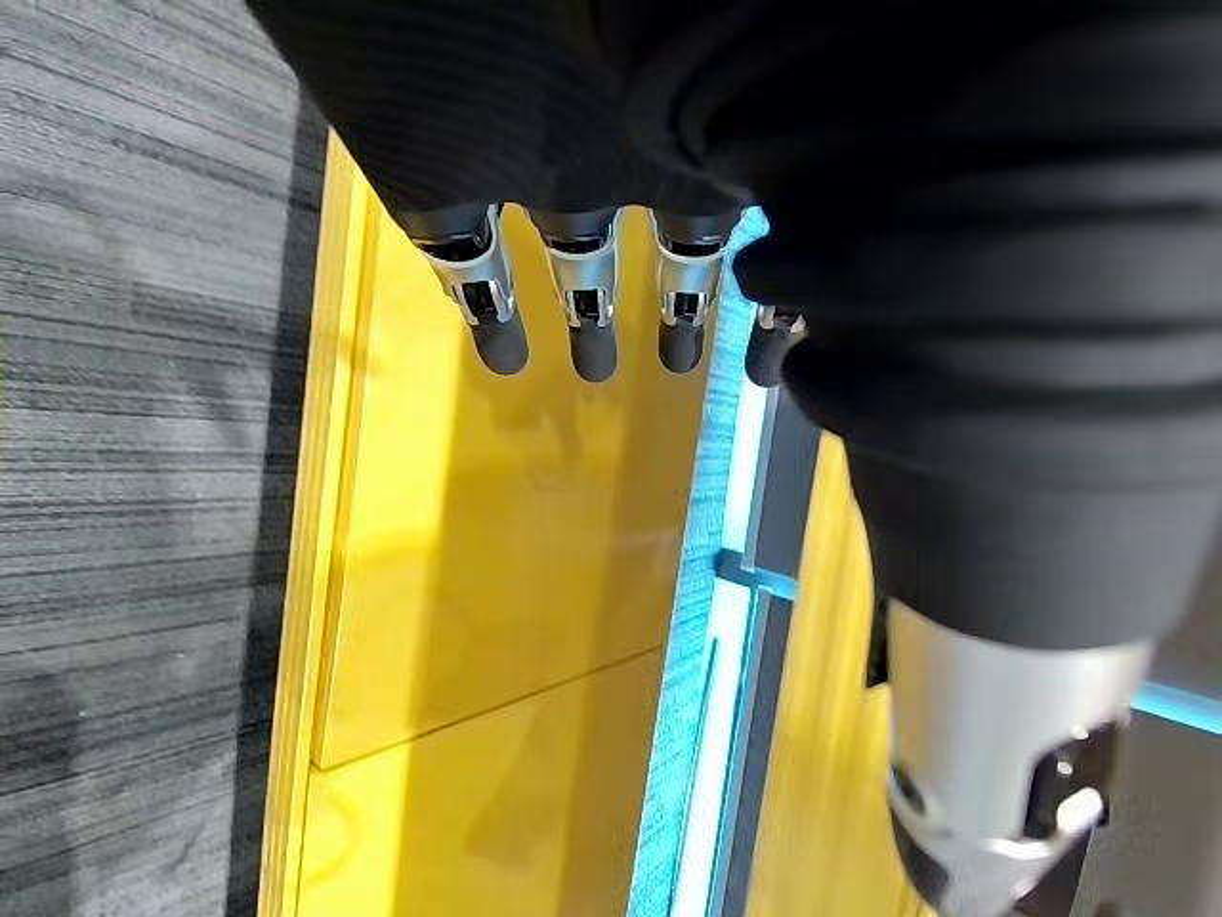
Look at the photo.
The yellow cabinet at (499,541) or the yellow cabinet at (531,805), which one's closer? Of the two, the yellow cabinet at (531,805) and the yellow cabinet at (499,541), the one nearest the camera is the yellow cabinet at (499,541).
